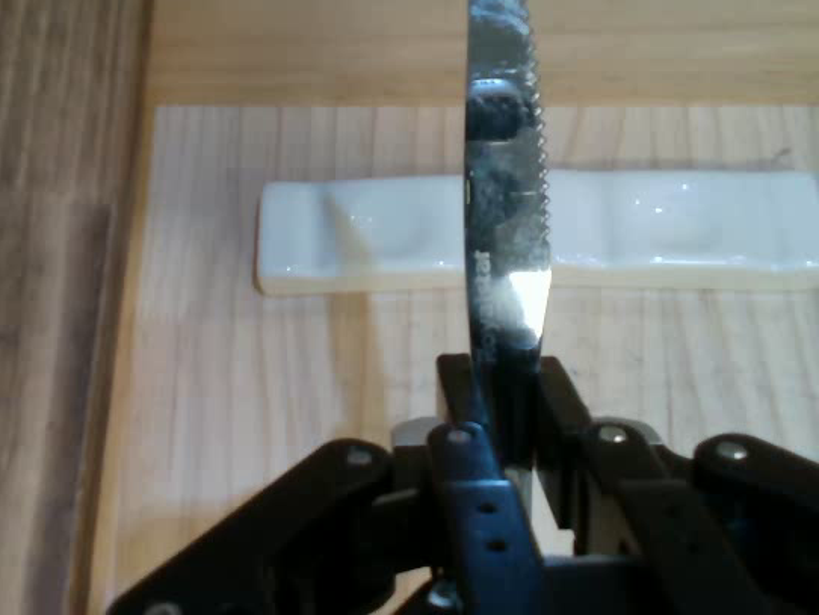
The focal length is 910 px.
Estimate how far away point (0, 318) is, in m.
0.256
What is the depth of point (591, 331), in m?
0.356
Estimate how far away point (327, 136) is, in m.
0.386
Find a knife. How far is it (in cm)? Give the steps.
Pixel: (505, 188)
Endpoints: (464, 180), (544, 180)
Size in pixels = 544 - 464 = 80 px
Actual size ~ 1.5 cm
Distance from the camera = focal length * actual size / size in pixels = 910 * 1.5 / 80 = 17.1 cm
